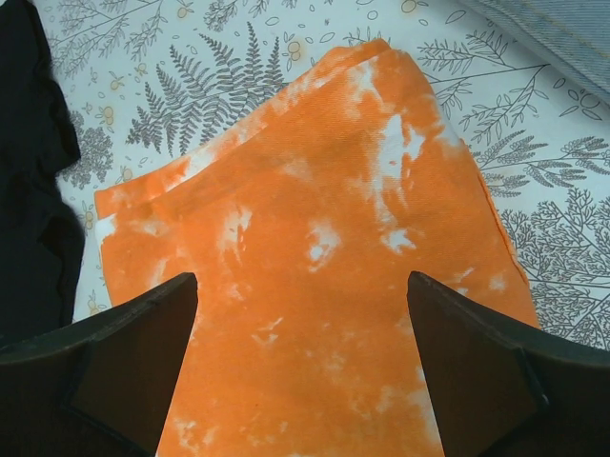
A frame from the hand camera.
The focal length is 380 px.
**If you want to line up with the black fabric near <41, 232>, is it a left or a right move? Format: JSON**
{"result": "left"}

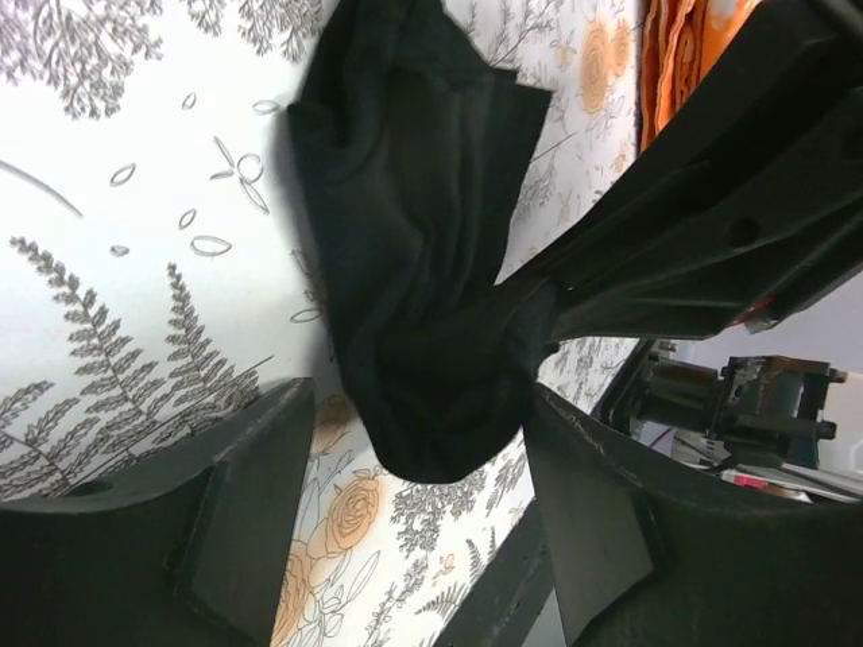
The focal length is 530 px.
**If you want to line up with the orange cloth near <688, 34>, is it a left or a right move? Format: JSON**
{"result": "right"}

